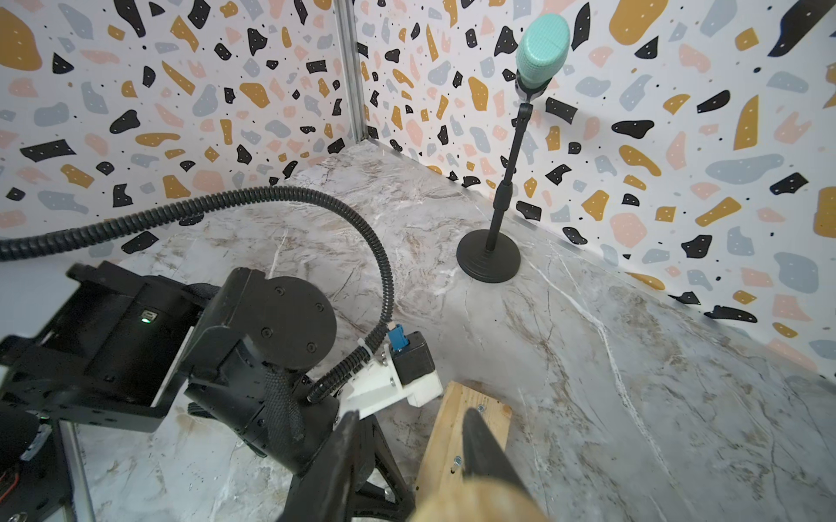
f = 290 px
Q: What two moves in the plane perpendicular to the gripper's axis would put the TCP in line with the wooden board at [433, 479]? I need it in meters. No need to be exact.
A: right: 0.02 m, down: 0.24 m
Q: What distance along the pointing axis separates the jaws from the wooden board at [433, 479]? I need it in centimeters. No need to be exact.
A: 11 cm
